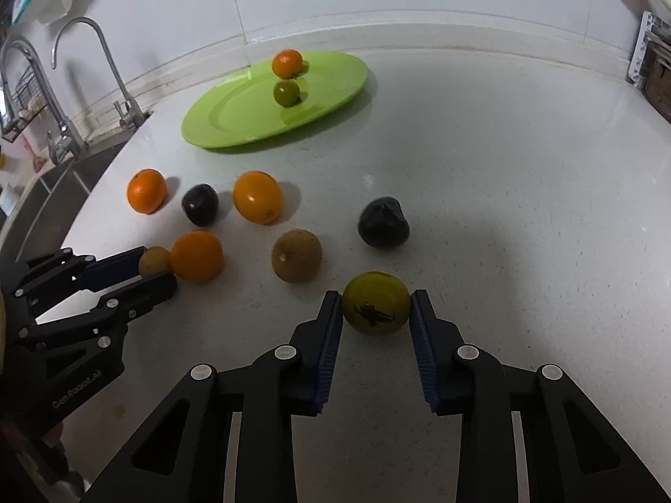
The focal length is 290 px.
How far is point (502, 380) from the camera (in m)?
0.062
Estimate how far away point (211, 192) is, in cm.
17.5
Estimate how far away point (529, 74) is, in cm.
31.8
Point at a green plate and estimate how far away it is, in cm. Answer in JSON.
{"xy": [238, 112], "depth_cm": 27.6}
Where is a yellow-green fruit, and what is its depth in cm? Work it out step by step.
Location: (375, 299)
Edge pixels: (342, 303), (410, 303)
Size in pixels = 410 - 342 = 68 px
True size ≈ 2.8 cm
Depth = focal length · true size / size in pixels = 290 · 2.8 / 68 = 11.9 cm
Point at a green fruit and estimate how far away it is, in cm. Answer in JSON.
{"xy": [287, 95], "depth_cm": 25.6}
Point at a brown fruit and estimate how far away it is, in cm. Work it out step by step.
Location: (297, 251)
Edge pixels: (296, 229), (296, 283)
Size in pixels = 283 - 229 = 54 px
True size ≈ 2.7 cm
Depth = focal length · true size / size in pixels = 290 · 2.7 / 54 = 14.5 cm
